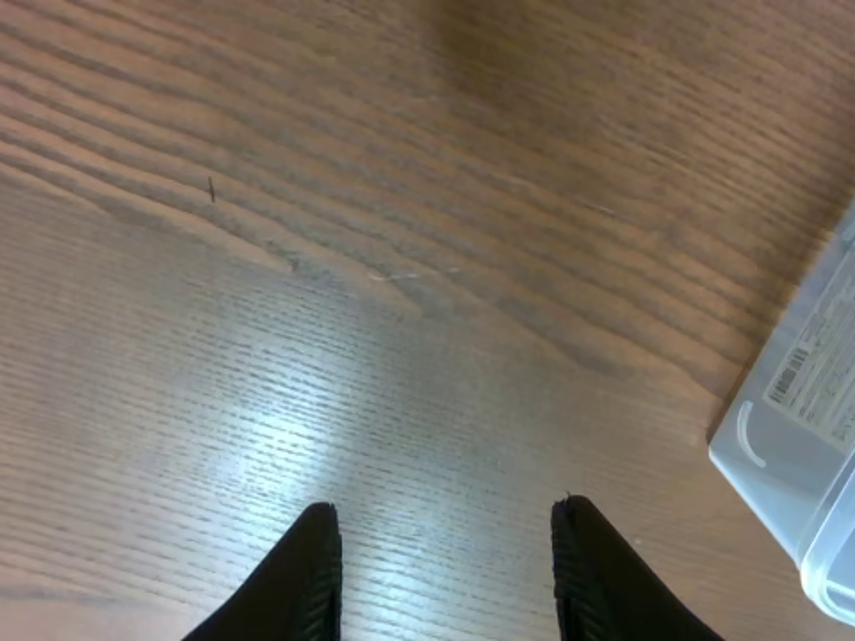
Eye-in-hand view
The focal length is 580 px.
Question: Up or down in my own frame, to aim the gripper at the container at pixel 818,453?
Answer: down

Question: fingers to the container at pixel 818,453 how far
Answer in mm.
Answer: approximately 184 millimetres

